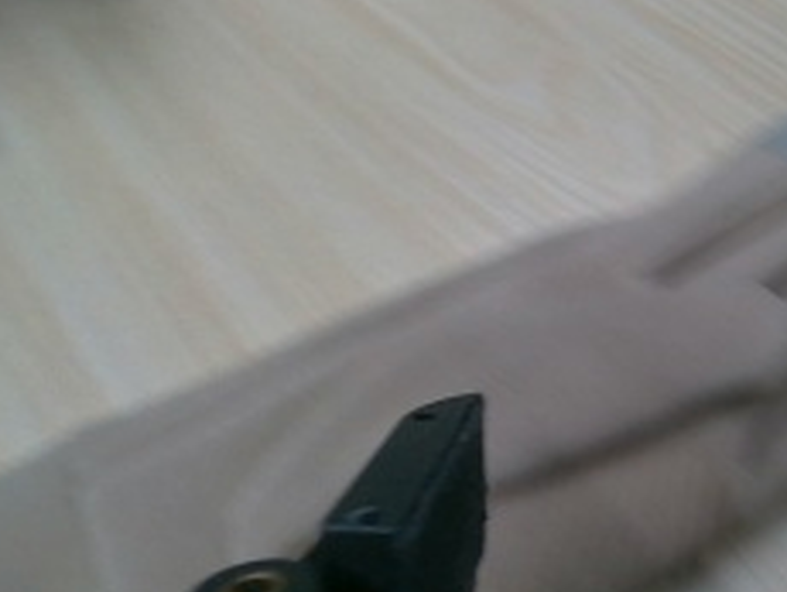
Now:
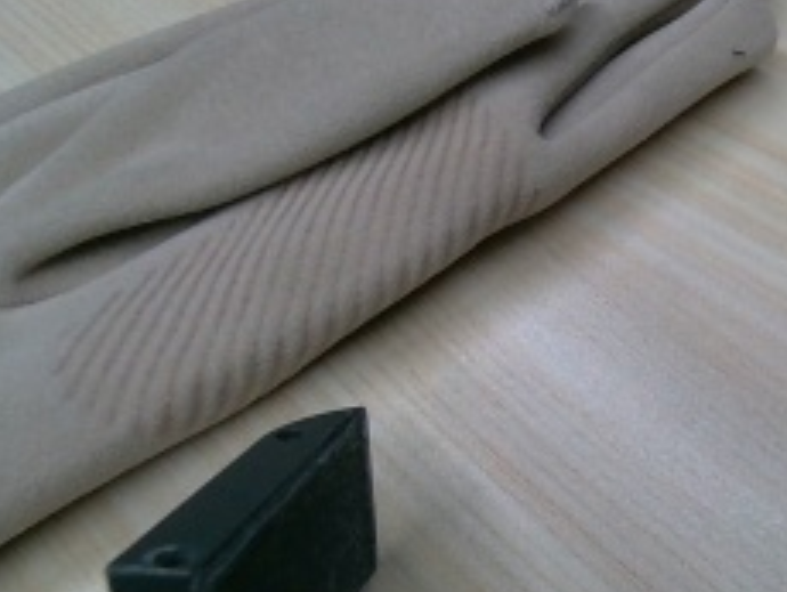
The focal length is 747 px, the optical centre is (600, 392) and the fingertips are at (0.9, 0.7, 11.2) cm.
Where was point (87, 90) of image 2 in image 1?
[337, 354]
